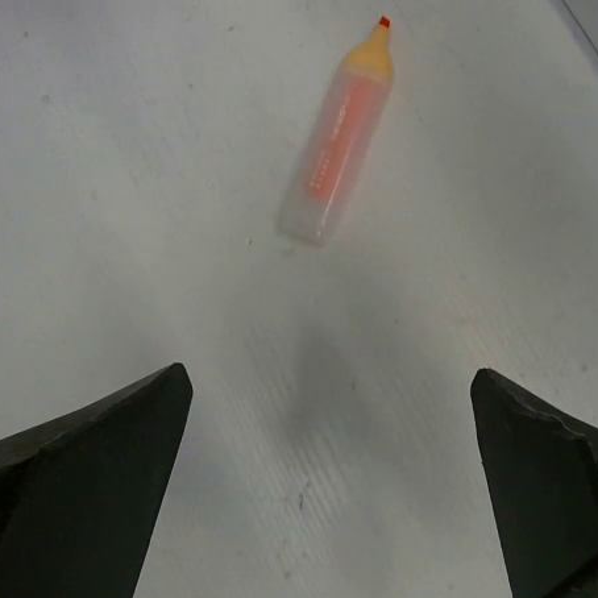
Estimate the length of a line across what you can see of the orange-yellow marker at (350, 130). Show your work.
Actual size ≈ 2.4 cm
Opposite edges: (319, 117), (370, 138)
Size in the image = √((370 − 319)² + (138 − 117)²) = 55 px
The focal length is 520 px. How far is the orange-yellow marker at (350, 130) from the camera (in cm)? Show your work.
Distance = focal length × actual size / size in the image = 520 × 2.4 / 55 = 22.7 cm
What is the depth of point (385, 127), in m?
0.232
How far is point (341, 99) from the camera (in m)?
0.223
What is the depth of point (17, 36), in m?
0.252
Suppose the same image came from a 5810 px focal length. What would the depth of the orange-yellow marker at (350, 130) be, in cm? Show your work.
Distance = focal length × actual size / size in the image = 5810 × 2.4 / 55 = 253.5 cm
